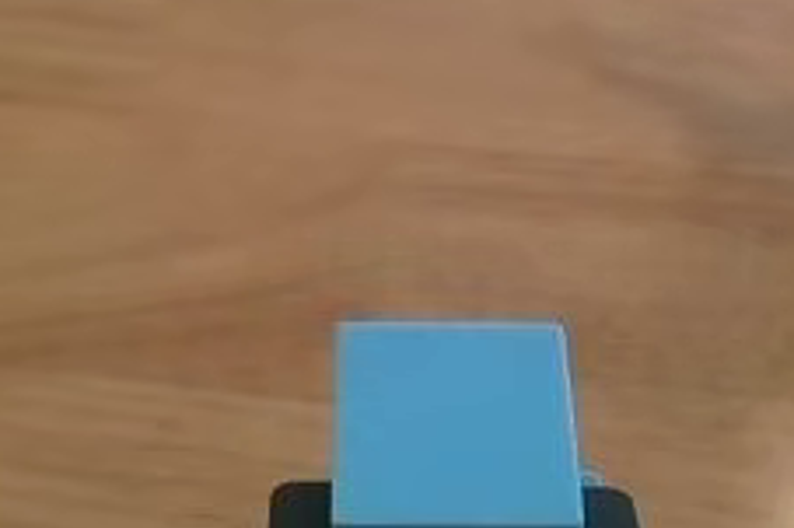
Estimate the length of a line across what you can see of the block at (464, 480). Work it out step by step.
Real size ≈ 2.9 cm
Edges: (334, 480), (578, 480)
Size in pixels = 578 - 334 = 244 px
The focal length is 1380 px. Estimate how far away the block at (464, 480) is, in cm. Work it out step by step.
Depth = focal length * real size / size in pixels = 1380 * 2.9 / 244 = 16.4 cm
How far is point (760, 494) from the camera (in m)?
0.262
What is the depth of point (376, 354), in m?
0.180
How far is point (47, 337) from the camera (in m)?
0.287
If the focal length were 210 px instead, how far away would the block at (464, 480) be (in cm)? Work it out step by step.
Depth = focal length * real size / size in pixels = 210 * 2.9 / 244 = 2.5 cm
